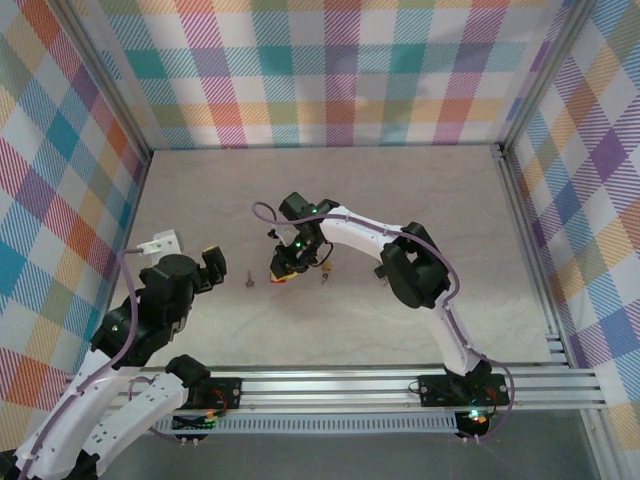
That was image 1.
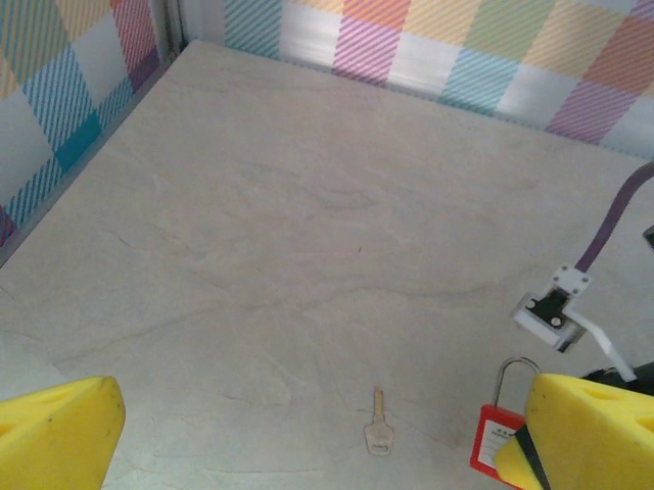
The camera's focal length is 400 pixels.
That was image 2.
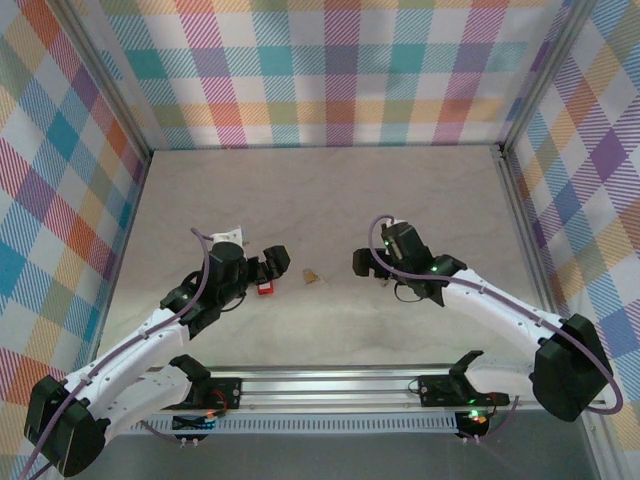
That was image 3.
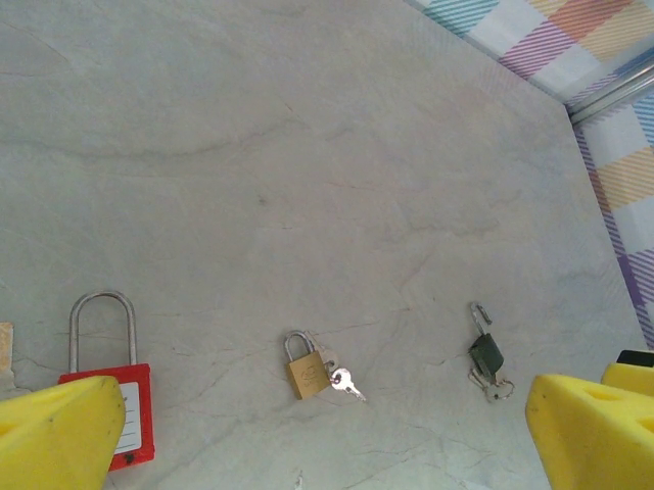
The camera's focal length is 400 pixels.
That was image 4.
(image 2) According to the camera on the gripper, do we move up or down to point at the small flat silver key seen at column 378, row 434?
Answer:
down
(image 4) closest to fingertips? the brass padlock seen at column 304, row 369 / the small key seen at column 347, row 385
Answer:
brass padlock
